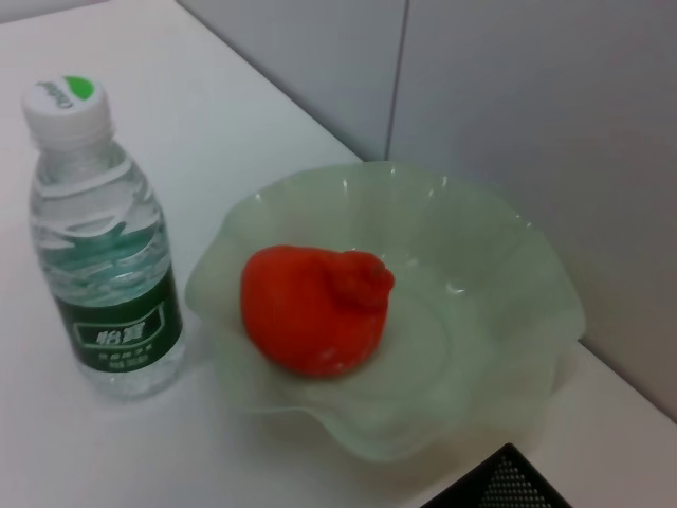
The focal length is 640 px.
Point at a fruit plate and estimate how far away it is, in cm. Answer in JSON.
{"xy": [508, 319], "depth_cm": 39.3}
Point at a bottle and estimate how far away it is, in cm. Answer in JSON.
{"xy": [101, 234], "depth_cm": 28.1}
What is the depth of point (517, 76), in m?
0.376
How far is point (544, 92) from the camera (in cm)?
36.5
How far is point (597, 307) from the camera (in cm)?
39.4
